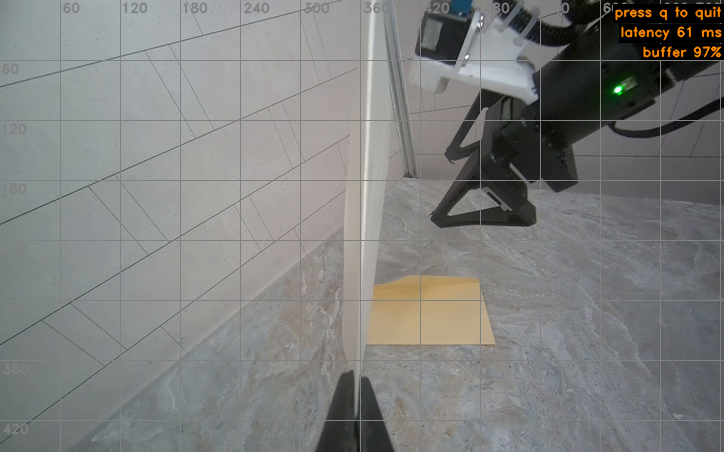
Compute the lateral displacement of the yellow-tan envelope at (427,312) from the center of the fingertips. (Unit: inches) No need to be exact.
Right 5 in
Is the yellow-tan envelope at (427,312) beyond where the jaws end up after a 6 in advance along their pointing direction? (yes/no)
Yes
